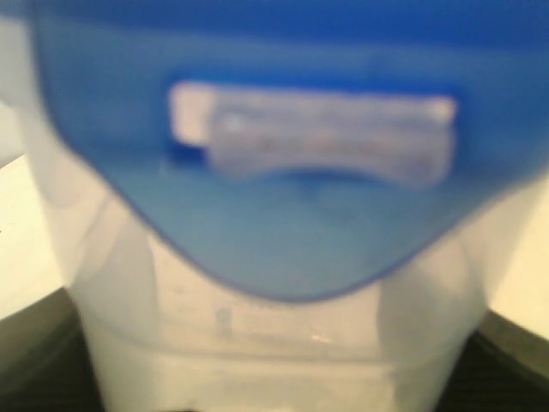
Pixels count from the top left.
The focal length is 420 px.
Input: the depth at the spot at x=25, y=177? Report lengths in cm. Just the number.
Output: 45.7
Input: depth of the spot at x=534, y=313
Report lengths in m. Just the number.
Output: 0.256
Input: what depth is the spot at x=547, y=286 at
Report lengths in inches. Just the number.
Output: 10.8
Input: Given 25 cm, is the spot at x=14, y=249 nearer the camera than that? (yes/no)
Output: No
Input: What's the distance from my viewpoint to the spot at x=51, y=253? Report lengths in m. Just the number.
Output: 0.338
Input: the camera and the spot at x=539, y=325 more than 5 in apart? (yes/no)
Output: Yes
